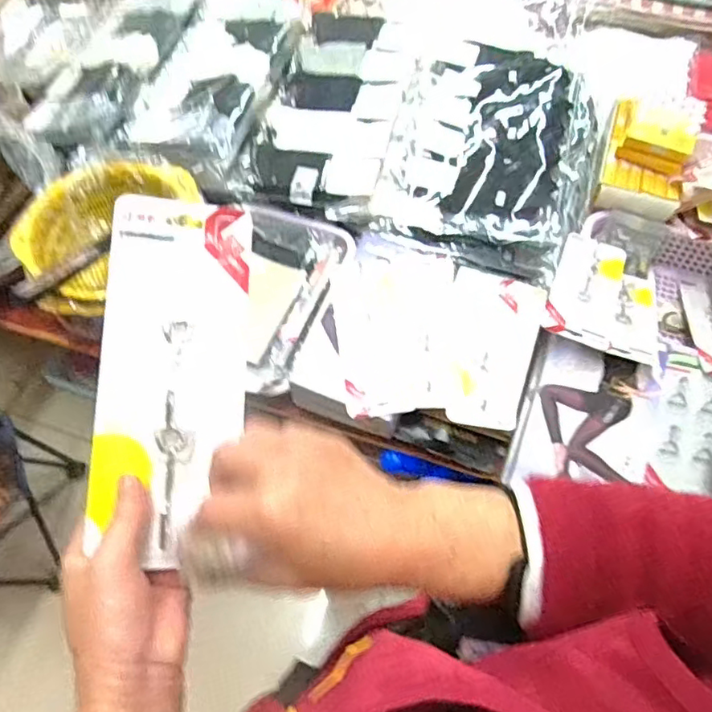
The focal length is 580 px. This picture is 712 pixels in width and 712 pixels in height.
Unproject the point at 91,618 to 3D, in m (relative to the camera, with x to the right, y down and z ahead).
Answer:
(-0.142, 0.140, 0.308)

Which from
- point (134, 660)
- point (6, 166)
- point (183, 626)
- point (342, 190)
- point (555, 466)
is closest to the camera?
point (134, 660)

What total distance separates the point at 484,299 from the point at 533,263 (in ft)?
0.309

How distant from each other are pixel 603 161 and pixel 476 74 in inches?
10.56

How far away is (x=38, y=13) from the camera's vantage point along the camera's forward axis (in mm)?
1279

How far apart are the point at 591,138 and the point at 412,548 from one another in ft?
2.974

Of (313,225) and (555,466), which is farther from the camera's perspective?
(313,225)

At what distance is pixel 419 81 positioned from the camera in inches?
40.24

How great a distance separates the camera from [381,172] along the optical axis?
948 millimetres

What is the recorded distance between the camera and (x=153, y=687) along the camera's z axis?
1.020 ft

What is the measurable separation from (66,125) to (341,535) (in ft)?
3.145

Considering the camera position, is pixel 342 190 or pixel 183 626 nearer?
pixel 183 626

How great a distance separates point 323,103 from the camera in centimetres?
102.7

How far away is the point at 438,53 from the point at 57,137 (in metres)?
0.685

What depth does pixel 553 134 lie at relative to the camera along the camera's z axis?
938mm

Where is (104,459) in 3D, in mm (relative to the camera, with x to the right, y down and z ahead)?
(-157, 65, 361)

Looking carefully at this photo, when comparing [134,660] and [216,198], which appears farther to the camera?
[216,198]

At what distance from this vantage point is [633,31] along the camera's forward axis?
1.277m

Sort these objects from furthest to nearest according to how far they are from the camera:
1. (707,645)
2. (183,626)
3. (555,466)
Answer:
(555,466)
(183,626)
(707,645)

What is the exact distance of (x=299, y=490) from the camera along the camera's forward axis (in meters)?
0.304

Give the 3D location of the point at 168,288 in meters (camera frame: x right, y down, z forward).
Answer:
(-0.125, -0.045, 0.383)

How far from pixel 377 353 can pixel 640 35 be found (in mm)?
1029

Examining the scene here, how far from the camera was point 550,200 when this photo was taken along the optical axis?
87.7cm
